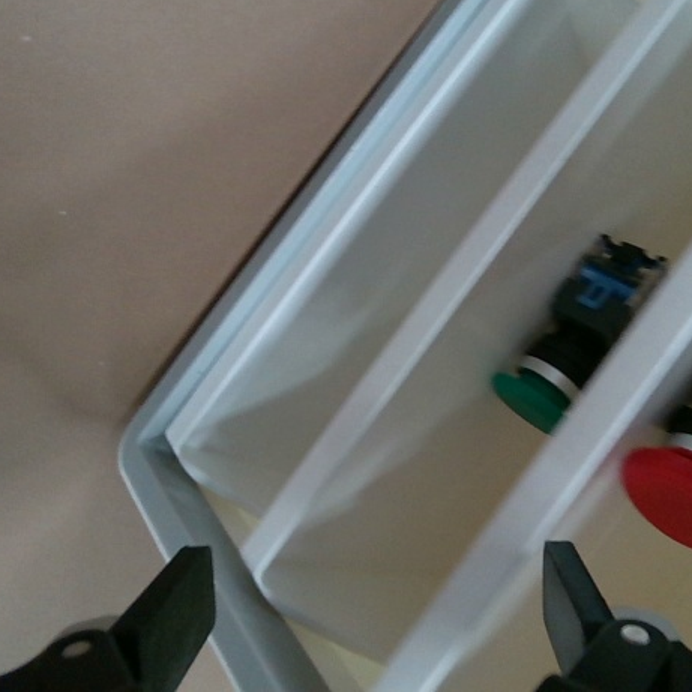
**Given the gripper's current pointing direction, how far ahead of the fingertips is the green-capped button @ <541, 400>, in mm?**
63 millimetres

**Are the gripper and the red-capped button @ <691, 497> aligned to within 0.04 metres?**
no

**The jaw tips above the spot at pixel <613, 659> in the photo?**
yes

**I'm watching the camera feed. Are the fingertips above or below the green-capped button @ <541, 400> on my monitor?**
below

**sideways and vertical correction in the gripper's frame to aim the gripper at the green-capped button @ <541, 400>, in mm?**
58 millimetres to the right / 33 millimetres up

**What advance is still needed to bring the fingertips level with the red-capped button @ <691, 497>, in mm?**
9 millimetres

